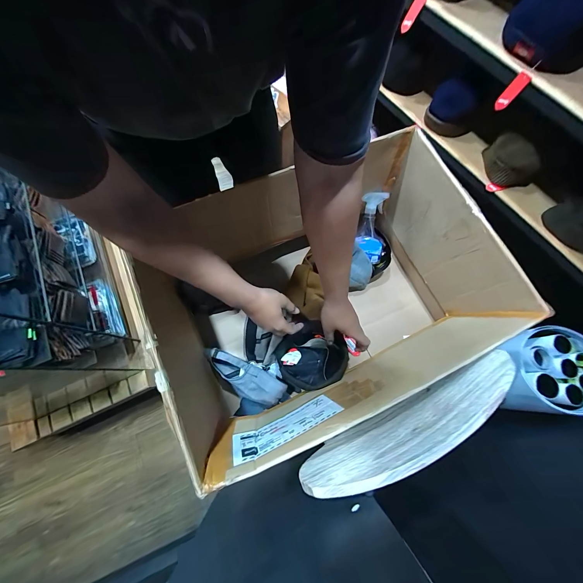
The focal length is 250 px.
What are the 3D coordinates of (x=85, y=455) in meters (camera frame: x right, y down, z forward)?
(-0.892, 0.709, 1.095)

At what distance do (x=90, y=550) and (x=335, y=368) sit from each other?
123.5cm

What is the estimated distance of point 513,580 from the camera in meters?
0.565

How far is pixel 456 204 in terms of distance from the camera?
57.1cm

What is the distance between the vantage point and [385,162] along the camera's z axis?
2.180ft

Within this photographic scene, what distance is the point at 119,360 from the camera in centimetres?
102.5

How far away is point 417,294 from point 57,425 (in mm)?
1401

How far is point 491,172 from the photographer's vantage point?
30.69 inches

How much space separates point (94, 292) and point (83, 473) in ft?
2.487

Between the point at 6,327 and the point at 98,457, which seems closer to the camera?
the point at 6,327

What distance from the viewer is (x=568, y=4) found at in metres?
0.494

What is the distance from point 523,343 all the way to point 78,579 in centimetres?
168.5

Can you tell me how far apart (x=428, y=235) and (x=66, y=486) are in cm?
163.0

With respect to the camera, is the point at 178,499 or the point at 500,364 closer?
the point at 500,364

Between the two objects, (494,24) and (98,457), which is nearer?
(494,24)

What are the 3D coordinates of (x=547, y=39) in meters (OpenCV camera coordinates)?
(0.541, -0.532, 0.534)

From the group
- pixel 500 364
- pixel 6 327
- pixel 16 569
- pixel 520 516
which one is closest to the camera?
pixel 500 364

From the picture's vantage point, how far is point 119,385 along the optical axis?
100.3cm

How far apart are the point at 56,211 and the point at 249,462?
1.276 metres

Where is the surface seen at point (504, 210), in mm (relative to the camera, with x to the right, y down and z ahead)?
(646, -245, 769)

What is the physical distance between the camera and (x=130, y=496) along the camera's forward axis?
3.419 ft

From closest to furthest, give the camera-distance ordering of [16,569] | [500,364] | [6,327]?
1. [500,364]
2. [6,327]
3. [16,569]

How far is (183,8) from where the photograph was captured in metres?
0.220
